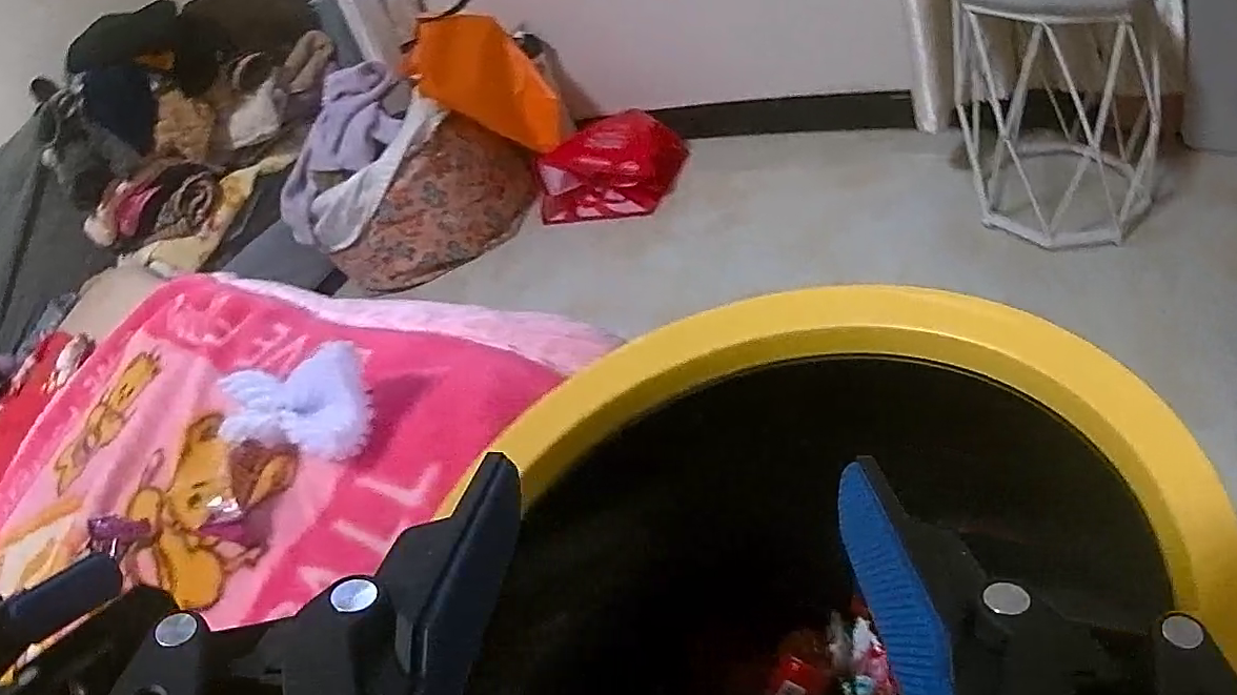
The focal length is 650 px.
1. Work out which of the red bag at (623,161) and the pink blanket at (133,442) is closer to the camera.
the pink blanket
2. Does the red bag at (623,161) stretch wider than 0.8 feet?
yes
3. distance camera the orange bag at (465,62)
4.5 feet
